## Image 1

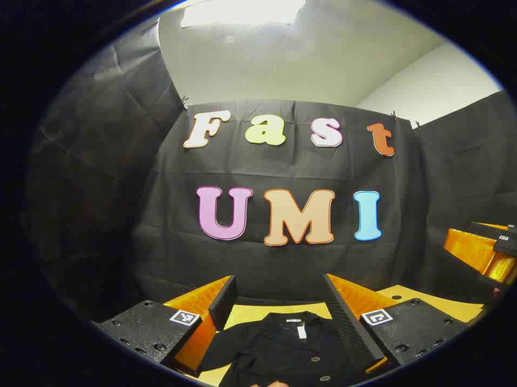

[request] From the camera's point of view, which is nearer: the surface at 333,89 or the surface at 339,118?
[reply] The surface at 339,118.
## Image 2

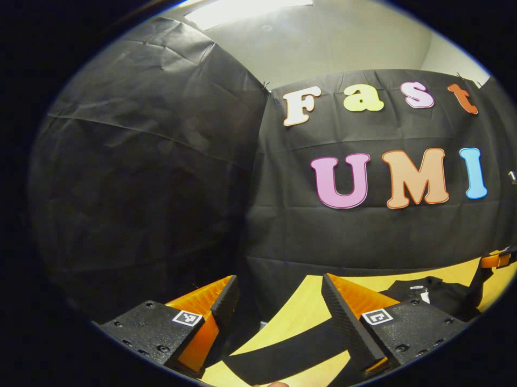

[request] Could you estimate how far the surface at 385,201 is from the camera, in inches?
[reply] 24.4 inches.
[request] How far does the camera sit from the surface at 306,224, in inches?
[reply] 34.1 inches.
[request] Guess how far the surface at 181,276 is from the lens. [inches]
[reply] 17.8 inches.
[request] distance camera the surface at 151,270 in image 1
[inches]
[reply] 28.8 inches.
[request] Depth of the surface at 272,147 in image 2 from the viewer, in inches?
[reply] 42.1 inches.
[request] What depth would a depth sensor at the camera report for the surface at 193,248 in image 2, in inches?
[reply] 21.0 inches.
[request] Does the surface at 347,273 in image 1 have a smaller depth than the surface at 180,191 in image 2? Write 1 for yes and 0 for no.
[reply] 0
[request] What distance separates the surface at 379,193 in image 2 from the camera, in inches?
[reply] 25.2 inches.
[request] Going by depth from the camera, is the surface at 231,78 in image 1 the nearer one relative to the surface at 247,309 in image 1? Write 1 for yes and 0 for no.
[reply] 0
